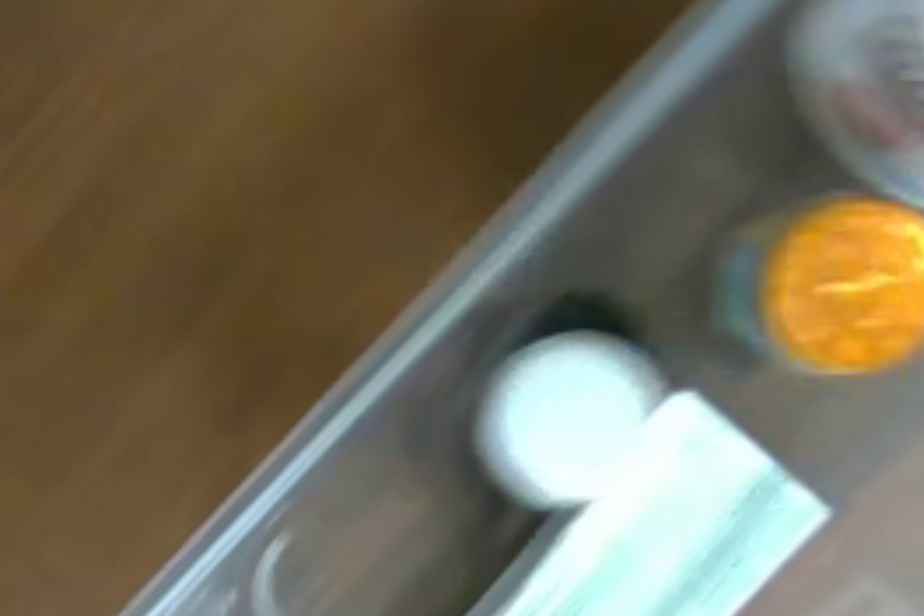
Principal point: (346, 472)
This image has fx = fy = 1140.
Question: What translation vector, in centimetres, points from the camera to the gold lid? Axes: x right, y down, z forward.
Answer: (11.3, -4.3, 25.0)

